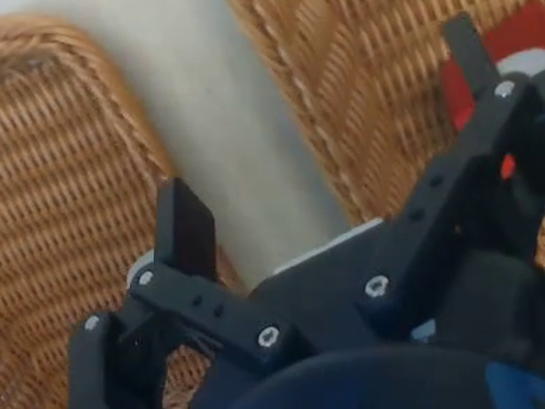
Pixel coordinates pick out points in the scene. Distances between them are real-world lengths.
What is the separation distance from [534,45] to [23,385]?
349 mm

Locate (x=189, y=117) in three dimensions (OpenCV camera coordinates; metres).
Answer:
(-0.042, -0.044, 0.431)

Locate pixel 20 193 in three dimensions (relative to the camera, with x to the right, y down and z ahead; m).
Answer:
(-0.135, -0.006, 0.448)

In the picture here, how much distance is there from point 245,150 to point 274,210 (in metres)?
0.040

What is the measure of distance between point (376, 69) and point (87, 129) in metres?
0.145

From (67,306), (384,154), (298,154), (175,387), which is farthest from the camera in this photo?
(175,387)

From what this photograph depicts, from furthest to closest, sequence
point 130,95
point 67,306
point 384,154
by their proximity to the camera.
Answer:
point 67,306 → point 384,154 → point 130,95

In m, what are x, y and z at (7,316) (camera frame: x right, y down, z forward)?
(-0.158, 0.067, 0.497)

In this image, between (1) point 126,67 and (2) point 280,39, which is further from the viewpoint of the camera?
(1) point 126,67

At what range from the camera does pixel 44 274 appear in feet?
1.571

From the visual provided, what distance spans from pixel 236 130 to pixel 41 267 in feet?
0.466

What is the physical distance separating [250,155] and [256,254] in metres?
0.065

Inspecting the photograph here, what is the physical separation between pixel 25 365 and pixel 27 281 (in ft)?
0.216

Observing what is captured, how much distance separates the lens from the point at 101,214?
454 mm

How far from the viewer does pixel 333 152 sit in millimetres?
363

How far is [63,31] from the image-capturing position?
341mm

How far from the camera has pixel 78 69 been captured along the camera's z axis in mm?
349

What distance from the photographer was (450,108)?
36.9cm

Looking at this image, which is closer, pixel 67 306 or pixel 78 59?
pixel 78 59

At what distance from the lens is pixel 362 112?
0.390 m

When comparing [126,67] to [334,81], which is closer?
[334,81]

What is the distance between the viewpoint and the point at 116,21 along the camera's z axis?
40.3cm

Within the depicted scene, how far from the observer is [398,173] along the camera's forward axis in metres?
0.416
